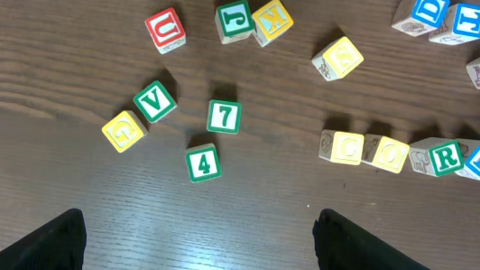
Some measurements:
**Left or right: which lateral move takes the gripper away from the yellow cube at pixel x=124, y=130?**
Right

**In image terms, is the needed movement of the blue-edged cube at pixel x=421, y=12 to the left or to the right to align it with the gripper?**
Left

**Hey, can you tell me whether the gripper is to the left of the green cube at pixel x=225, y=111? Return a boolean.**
True

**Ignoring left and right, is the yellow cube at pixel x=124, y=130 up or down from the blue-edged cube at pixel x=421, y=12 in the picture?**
Down

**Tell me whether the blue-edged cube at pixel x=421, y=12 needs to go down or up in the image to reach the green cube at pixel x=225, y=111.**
Down

